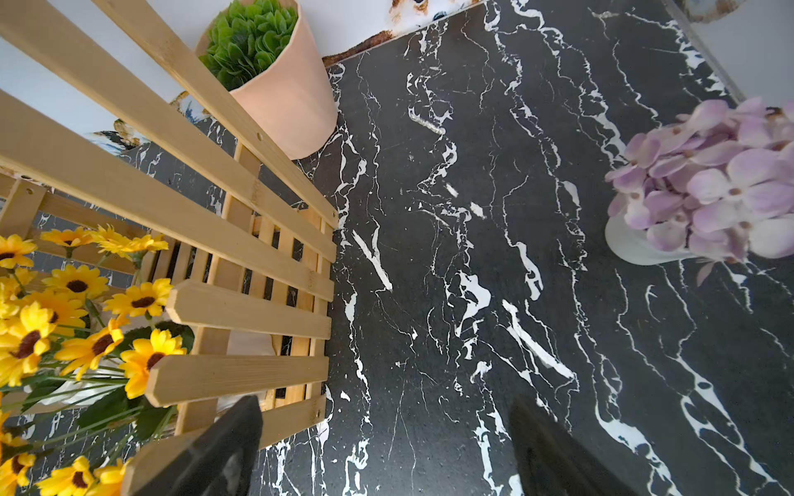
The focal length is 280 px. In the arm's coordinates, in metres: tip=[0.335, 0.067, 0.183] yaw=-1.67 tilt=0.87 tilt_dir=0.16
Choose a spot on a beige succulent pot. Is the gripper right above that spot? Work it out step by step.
Beige succulent pot: pixel (288, 97)
Going straight down, the gripper lands at: (442, 383)
Gap right in the picture ≈ -0.132 m
Gap up in the picture ≈ 0.255 m
Picture right, in the arm's axes = (cos(yaw), sin(yaw)) = (cos(-1.67), sin(-1.67)) = (-0.099, -0.995)
Picture up, in the arm's axes = (-sin(yaw), cos(yaw)) = (0.995, -0.099)
Move = gap right · picture right + gap up · picture up = -0.132 · (-0.099, -0.995) + 0.255 · (0.995, -0.099) = (0.267, 0.106) m
New position = tip + move = (0.335, 0.067) + (0.267, 0.106) = (0.602, 0.173) m
Distance to move = √(0.267² + 0.106²) = 0.287 m
Lined up (within 0.02 m)? 0.287 ≥ 0.02, so no
